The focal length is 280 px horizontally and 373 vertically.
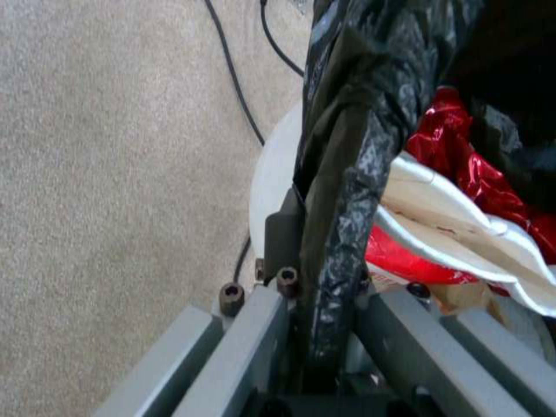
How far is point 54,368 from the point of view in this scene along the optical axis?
0.311 m

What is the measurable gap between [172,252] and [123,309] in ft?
0.261

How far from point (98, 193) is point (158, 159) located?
79 millimetres

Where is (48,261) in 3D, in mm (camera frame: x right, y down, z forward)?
(-254, 44, 308)

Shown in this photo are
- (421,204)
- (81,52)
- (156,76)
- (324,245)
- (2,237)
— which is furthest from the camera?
(156,76)

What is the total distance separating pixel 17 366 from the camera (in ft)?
0.960

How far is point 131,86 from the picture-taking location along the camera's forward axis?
1.186ft

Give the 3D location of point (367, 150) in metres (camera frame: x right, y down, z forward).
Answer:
(0.023, -0.011, 0.073)

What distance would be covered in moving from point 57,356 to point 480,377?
0.397 m

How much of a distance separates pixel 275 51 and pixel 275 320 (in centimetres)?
48.0

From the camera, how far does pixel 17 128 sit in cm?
29.4

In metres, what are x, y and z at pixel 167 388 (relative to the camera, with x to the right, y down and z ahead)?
(-0.025, 0.031, 0.064)

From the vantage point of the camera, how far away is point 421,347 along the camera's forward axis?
2.70 inches

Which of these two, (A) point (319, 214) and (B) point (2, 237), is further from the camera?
(B) point (2, 237)

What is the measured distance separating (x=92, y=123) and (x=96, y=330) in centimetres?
18.7

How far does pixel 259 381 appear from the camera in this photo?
74mm

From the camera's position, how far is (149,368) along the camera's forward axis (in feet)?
0.217

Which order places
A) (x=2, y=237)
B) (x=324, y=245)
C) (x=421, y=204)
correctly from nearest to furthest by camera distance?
(x=324, y=245)
(x=421, y=204)
(x=2, y=237)

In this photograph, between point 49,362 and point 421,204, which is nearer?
point 421,204

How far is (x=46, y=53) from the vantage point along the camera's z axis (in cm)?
30.9

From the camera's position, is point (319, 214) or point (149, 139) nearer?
point (319, 214)

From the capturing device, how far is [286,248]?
111 mm

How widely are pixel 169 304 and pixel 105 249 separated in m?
0.099
